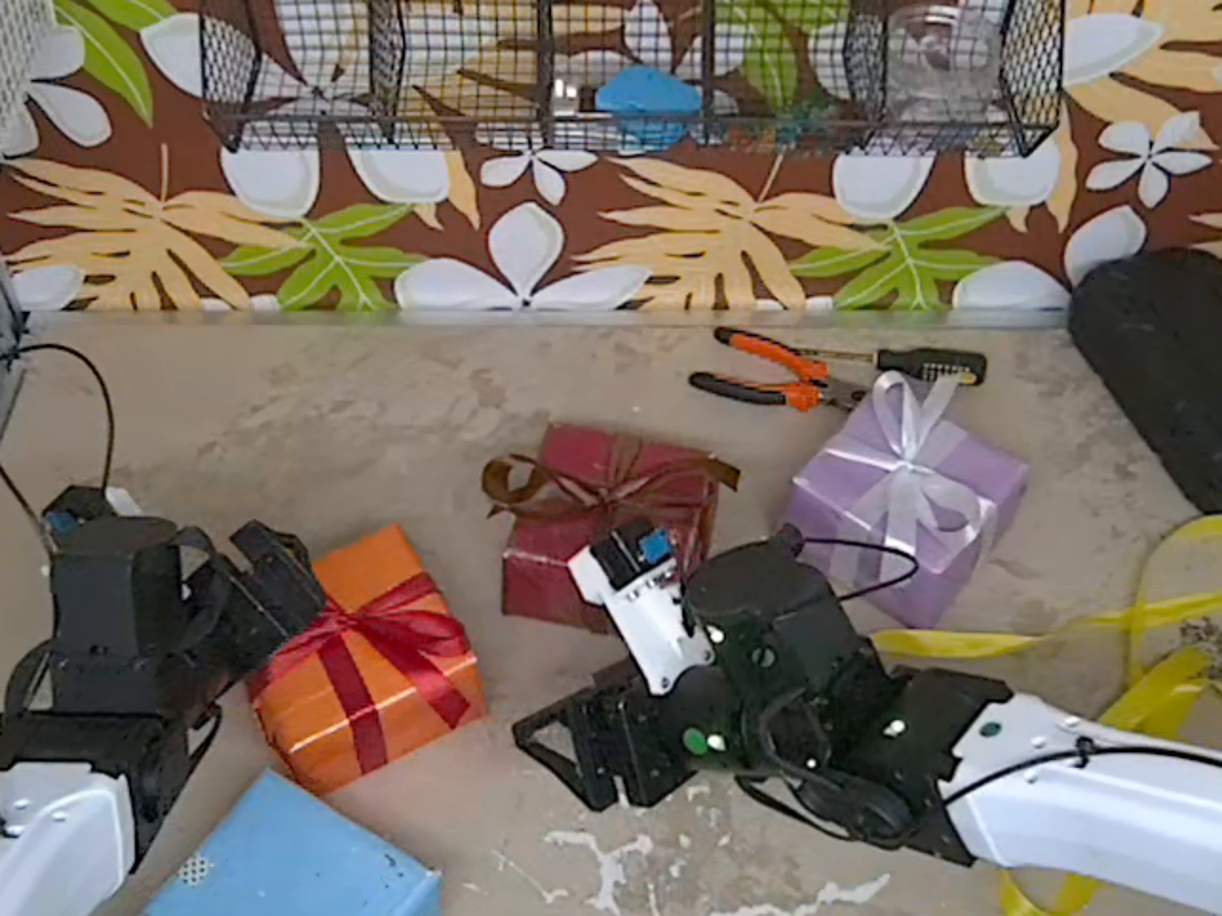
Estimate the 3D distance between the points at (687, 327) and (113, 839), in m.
0.76
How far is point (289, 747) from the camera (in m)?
0.90
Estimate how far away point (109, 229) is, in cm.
119.7
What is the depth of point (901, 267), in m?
1.23
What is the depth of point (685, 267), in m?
1.23
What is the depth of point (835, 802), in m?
0.65
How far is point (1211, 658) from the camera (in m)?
1.02
